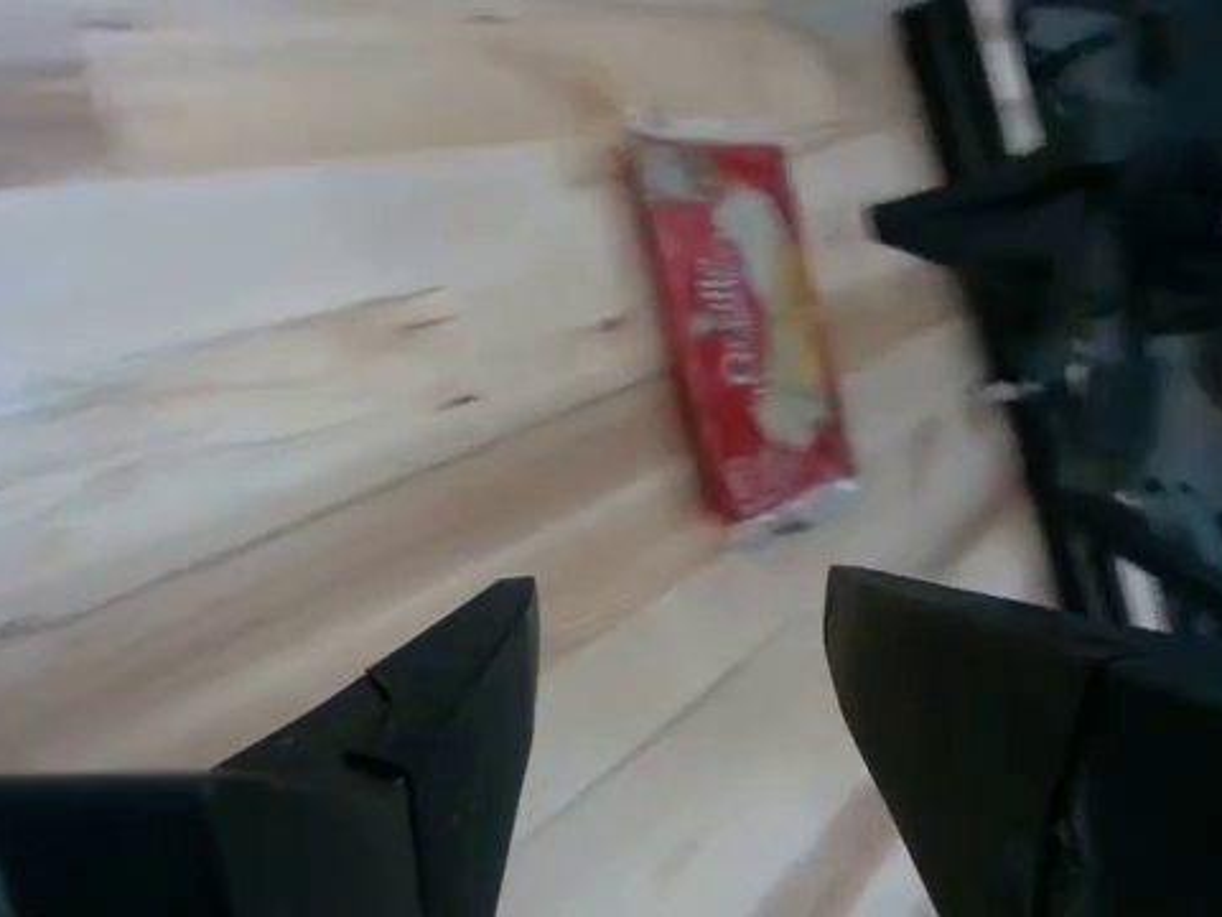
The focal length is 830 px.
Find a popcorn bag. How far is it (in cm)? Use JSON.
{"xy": [757, 383], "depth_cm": 37.4}
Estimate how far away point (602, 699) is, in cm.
29.4
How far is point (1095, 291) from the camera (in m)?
0.275
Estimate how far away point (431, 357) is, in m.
0.270
